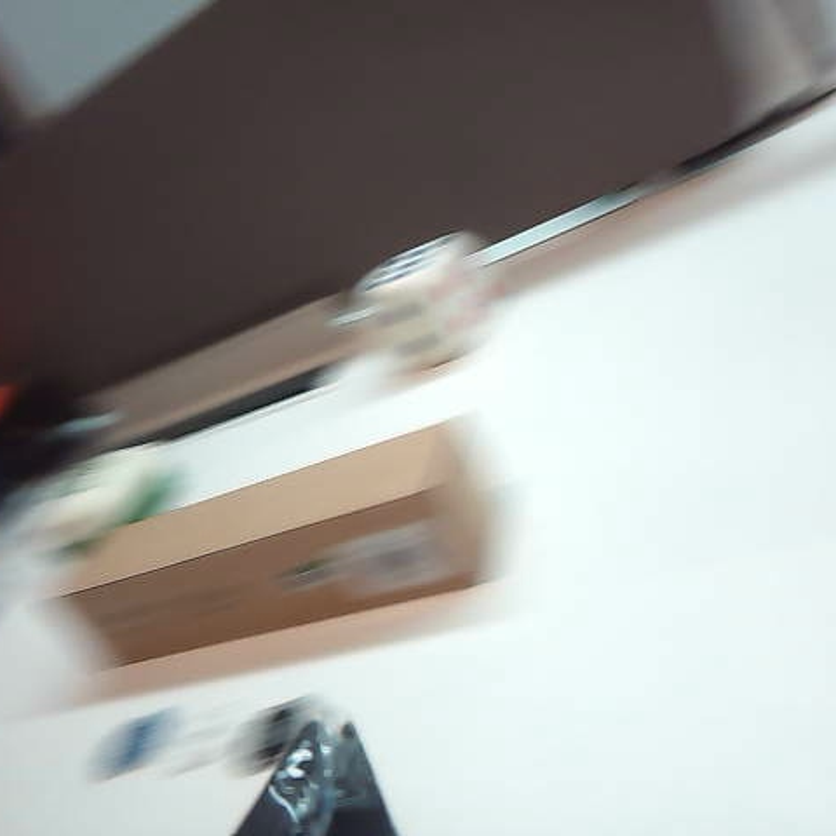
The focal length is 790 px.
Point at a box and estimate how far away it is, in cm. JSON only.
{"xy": [377, 526], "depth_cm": 41.8}
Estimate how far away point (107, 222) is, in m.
0.866
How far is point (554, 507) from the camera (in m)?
0.444
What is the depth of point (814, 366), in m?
0.428
